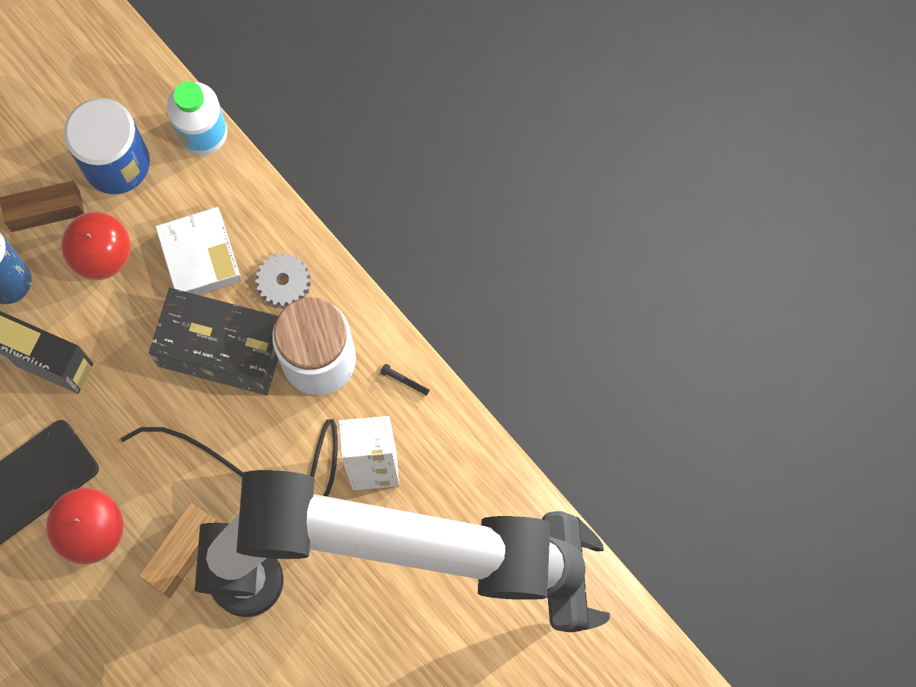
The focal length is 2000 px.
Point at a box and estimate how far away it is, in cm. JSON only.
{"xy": [198, 253], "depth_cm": 214.0}
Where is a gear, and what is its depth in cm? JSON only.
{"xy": [278, 271], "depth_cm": 214.7}
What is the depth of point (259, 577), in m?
2.004
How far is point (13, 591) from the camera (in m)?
2.086
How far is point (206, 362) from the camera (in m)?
2.072
